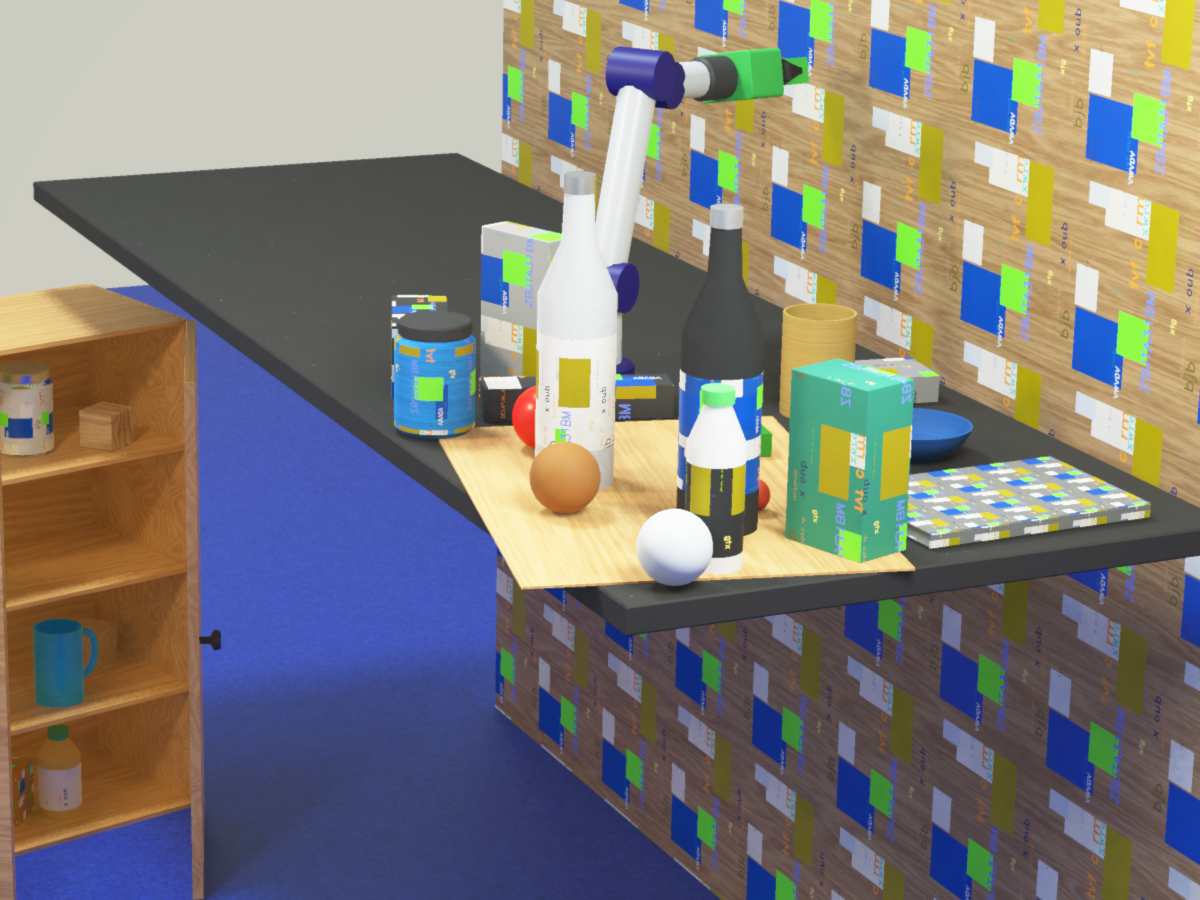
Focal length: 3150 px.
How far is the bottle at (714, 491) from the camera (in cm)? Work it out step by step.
Physical span ≈ 17.0 cm
Opposite edges: (712, 573), (718, 383)
Apparent span = √((718 - 712)² + (573 - 383)²) = 190 px
Distance from the camera = focal length · physical span / apparent span = 3150 · 17.0 / 190 = 281.8 cm
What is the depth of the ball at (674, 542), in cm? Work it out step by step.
Physical span ≈ 6.6 cm
Opposite edges: (674, 509), (674, 585)
Apparent span = 585 - 509 = 76 px
Distance from the camera = focal length · physical span / apparent span = 3150 · 6.6 / 76 = 273.6 cm
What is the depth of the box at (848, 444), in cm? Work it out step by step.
Physical span ≈ 17.6 cm
Opposite edges: (843, 557), (853, 363)
Apparent span = √((853 - 843)² + (557 - 363)²) = 194 px
Distance from the camera = focal length · physical span / apparent span = 3150 · 17.6 / 194 = 285.8 cm
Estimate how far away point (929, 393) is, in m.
3.343
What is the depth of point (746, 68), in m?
3.551
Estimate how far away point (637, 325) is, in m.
3.643
